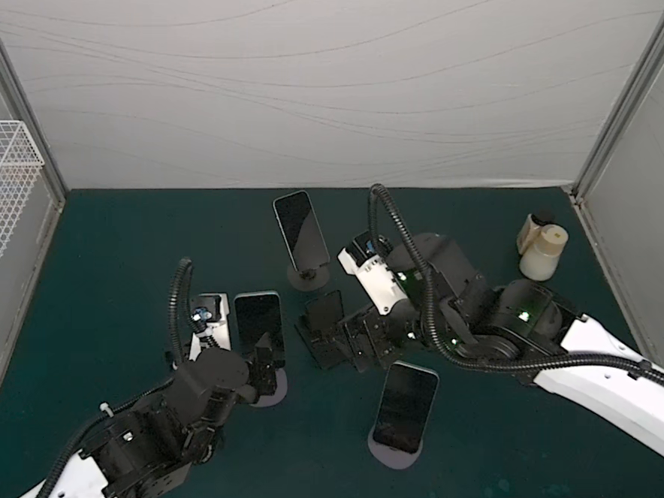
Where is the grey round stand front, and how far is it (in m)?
(399, 459), 0.854 m
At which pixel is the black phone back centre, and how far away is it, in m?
(299, 218), 1.039 m
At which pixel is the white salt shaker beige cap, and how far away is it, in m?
(540, 263), 1.063 m
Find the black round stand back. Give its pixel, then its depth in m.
(303, 279), 1.101 m
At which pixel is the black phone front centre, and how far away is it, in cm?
(408, 417), 78.6 cm
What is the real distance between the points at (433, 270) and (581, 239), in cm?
82.0
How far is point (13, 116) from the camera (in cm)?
107.6
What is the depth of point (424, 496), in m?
0.828
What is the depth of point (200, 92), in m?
1.075
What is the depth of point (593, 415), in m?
0.485
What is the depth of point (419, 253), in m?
0.506
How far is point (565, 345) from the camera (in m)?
0.470
